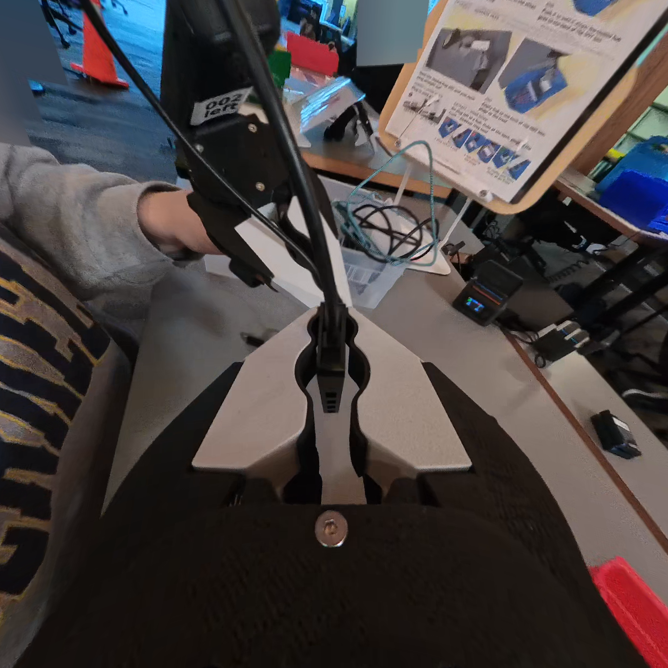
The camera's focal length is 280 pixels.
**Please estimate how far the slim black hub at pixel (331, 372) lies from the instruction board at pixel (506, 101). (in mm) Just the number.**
596

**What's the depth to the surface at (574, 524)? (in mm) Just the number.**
324

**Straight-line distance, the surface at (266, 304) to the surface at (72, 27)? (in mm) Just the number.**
5054

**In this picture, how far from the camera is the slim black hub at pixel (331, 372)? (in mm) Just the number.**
107

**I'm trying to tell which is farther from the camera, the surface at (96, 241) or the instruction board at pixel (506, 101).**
instruction board at pixel (506, 101)

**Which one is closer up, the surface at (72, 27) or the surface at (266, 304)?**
surface at (266, 304)

